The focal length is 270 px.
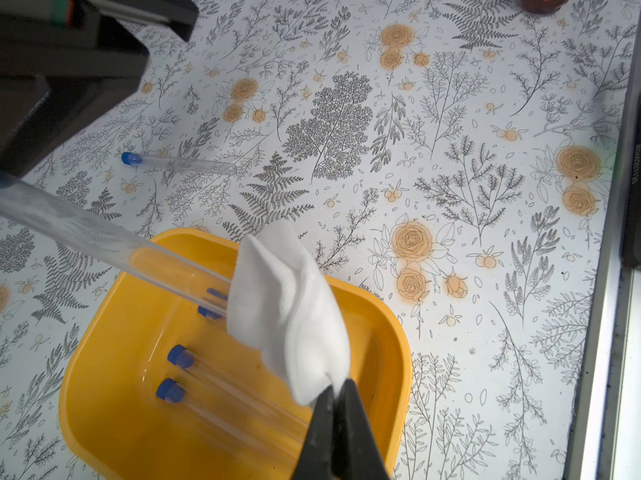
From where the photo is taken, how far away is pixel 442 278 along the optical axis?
244 mm

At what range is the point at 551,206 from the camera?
0.806 ft

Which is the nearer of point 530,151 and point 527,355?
point 527,355

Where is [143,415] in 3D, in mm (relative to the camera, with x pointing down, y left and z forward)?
(140, 150, 240)

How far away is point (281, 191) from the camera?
31.2cm

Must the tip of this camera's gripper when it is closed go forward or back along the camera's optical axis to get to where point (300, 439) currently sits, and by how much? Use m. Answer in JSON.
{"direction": "forward", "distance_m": 0.125}

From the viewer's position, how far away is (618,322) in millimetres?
206

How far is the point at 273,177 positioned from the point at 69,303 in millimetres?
263

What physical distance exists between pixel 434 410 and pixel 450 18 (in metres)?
0.44

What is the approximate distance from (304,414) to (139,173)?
1.114 ft

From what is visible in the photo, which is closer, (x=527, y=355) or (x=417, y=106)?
(x=527, y=355)

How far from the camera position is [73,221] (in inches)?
4.72

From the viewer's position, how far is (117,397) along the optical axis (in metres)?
0.23

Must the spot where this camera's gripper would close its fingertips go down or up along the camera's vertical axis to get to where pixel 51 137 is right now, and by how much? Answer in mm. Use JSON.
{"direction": "up", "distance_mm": 85}

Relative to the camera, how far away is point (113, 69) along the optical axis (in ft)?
0.29

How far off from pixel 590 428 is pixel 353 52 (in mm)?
439

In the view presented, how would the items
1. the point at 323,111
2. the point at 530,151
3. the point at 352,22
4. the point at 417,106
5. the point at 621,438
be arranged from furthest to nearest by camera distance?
1. the point at 352,22
2. the point at 323,111
3. the point at 417,106
4. the point at 530,151
5. the point at 621,438

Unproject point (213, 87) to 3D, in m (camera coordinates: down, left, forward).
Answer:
(-0.206, 0.152, 0.396)

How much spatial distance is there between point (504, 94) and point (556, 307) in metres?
0.23

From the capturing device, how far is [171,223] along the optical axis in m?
0.33

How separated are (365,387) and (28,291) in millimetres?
398

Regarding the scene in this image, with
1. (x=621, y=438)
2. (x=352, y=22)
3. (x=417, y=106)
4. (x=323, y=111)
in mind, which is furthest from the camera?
(x=352, y=22)

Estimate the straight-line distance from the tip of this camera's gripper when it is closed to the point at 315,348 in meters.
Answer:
0.02

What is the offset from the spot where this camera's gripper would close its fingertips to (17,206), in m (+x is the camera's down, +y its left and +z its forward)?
(-0.063, 0.129, 0.022)

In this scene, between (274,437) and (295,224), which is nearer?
(274,437)

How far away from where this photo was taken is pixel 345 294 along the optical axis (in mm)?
196

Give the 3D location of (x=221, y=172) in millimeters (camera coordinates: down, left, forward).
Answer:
(-78, 119, 336)
